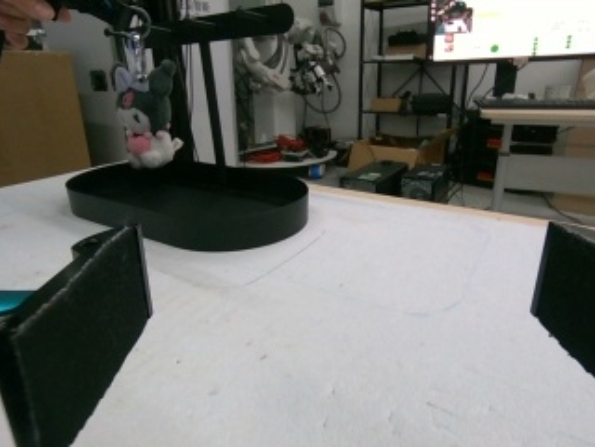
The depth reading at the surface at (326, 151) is 321 cm.
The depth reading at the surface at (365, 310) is 25 cm.
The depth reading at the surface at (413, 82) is 309 cm.
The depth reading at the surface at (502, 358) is 21 cm.
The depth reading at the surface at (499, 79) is 159 cm.
